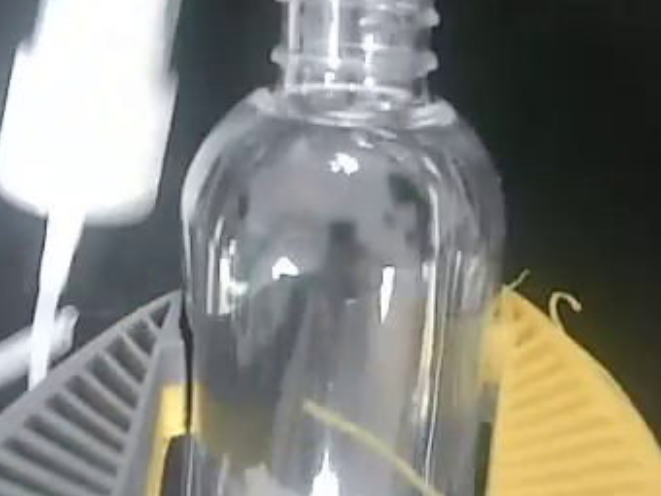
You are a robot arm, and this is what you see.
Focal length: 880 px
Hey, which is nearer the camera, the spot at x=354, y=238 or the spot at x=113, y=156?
The spot at x=354, y=238.
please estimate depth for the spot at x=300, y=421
Roughly 0.109m.
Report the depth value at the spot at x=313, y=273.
Roughly 0.107m.
